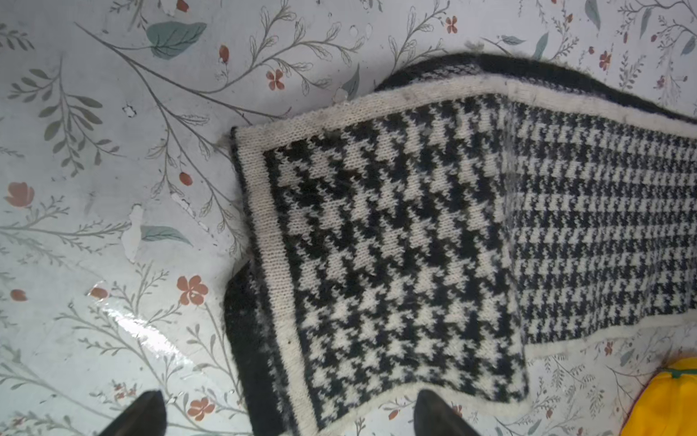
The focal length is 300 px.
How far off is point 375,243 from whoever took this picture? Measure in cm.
Its depth is about 19.9 cm.
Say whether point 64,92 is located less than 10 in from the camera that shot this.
Yes.
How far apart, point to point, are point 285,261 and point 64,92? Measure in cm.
Around 14.1 cm.
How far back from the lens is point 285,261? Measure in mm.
The depth is 173 mm.
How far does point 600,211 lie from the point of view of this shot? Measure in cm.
About 34.8 cm from the camera.
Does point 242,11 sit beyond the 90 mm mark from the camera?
Yes.
